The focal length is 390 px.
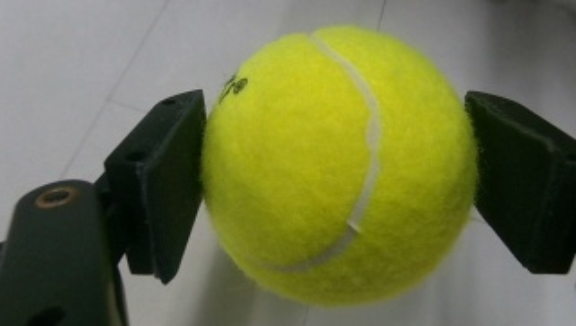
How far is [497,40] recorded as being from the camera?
192 mm

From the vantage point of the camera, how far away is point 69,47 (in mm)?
157

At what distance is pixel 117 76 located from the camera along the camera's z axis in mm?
155

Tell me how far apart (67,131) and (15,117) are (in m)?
0.019

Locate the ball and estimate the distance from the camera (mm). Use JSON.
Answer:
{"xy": [341, 160], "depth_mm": 77}

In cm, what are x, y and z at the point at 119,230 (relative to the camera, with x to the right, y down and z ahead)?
(-3.3, 1.3, 7.9)

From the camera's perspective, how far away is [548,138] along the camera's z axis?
0.078m

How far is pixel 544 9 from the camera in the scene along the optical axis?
0.208 m

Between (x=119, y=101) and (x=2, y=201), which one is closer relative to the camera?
(x=2, y=201)

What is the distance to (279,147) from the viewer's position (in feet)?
0.263

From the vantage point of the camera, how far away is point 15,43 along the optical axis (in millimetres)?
155

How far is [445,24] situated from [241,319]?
168mm

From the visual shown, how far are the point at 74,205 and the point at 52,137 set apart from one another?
0.085 meters

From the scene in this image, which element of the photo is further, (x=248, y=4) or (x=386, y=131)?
(x=248, y=4)

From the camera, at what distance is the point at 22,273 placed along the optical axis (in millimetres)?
58

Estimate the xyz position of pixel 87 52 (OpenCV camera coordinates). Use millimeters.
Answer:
(-80, -44, 157)

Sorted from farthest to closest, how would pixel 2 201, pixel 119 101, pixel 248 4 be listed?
pixel 248 4 > pixel 119 101 > pixel 2 201
